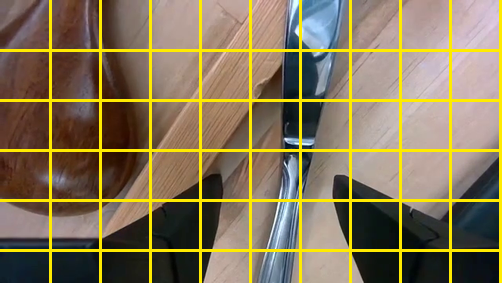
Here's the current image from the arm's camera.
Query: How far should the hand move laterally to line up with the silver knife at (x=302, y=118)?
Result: Something like 0.007m right.
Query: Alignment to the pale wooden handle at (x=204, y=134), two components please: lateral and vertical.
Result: Shift 0.027m left and 0.028m up.
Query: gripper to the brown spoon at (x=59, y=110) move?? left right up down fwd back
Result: To get to the brown spoon at (x=59, y=110): 0.073m left, 0.037m up and 0.016m back.
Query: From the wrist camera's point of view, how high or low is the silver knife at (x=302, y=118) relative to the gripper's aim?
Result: Nudge it 0.034m up.
